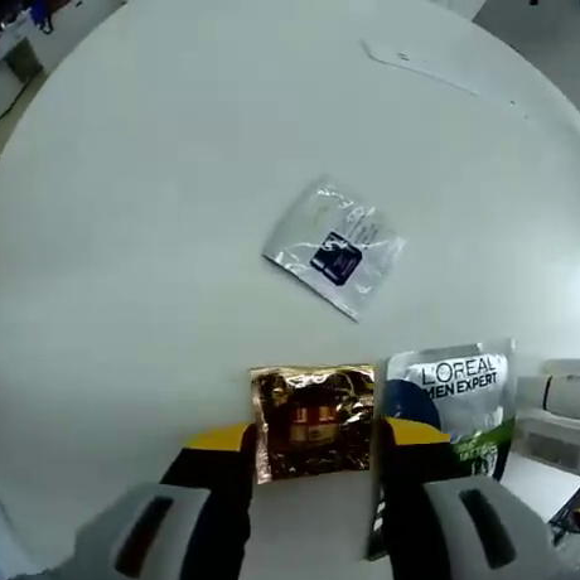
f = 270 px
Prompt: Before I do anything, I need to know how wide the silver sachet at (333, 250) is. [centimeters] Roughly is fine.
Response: 6 centimeters.

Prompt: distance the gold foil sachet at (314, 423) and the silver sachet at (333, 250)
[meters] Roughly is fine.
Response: 0.09 meters.

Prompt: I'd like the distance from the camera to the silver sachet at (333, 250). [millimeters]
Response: 140 millimeters.

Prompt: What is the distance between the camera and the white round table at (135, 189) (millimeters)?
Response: 132 millimeters.

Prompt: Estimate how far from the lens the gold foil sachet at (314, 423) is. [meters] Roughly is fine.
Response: 0.13 meters.

